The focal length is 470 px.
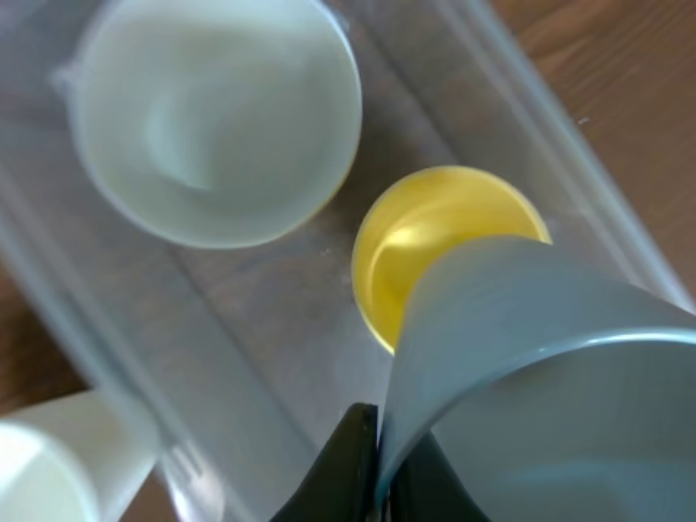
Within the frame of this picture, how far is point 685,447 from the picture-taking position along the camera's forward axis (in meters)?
0.10

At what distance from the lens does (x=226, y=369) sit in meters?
0.27

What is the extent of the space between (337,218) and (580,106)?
0.15m

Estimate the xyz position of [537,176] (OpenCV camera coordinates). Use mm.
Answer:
(107, -48, 261)

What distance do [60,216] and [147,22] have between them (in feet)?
0.41

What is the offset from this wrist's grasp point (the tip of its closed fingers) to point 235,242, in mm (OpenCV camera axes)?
(-52, -42, 108)

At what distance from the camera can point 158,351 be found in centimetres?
26.7

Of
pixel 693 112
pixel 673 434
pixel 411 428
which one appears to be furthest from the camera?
pixel 693 112

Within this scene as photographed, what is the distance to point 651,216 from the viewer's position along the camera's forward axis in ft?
0.85

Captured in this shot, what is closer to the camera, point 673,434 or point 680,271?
point 673,434

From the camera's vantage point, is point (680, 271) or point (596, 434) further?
point (680, 271)

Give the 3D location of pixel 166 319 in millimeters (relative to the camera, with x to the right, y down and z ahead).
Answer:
(-100, 33, 267)

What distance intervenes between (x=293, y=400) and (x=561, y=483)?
0.570 ft

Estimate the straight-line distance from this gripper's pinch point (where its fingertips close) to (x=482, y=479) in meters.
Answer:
0.04

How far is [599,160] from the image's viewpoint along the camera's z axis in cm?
26.0

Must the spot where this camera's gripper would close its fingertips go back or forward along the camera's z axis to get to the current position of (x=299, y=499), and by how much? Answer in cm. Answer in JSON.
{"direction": "back", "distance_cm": 3.5}

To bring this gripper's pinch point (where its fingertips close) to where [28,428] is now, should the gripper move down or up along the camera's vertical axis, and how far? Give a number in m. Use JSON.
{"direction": "down", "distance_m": 0.030}

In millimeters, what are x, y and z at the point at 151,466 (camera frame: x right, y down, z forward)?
(-103, 108, 253)

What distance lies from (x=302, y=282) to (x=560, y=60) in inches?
7.57

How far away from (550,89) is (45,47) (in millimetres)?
280

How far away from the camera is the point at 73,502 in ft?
0.62

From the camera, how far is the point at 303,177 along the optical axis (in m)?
0.25

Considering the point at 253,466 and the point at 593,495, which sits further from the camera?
the point at 253,466

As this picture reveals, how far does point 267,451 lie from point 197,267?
11.0cm

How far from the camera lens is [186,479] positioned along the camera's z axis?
10.53 inches

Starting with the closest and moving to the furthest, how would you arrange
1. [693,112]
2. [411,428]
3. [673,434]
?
[411,428] → [673,434] → [693,112]

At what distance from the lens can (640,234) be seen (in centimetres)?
26.0
